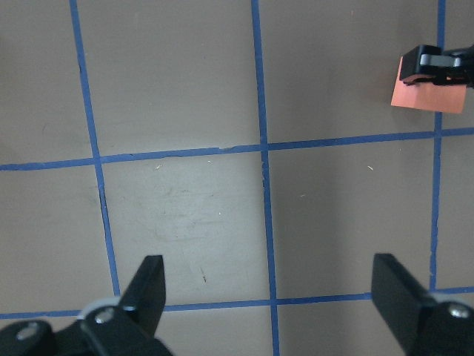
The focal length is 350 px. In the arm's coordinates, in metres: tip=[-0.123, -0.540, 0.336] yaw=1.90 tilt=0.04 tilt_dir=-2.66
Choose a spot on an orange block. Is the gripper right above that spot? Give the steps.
Orange block: pixel (422, 96)
Where the gripper would land: (258, 165)
Offset right in the image ≈ 0.193 m
Offset up in the image ≈ 0.089 m
Image right, in the arm's axes = (cos(yaw), sin(yaw)) = (cos(1.90), sin(1.90)) = (-0.323, 0.946)
Image up, in the arm's axes = (-sin(yaw), cos(yaw)) = (-0.946, -0.323)
Move = offset right × image right + offset up × image up = 0.193 × (-0.323, 0.946) + 0.089 × (-0.946, -0.323) = (-0.147, 0.154) m
New position = tip + move = (-0.123, -0.540) + (-0.147, 0.154) = (-0.270, -0.386) m
Distance to move = √((-0.147)² + 0.154²) = 0.213 m
Lined up (within 0.02 m)? 0.213 ≥ 0.02, so no
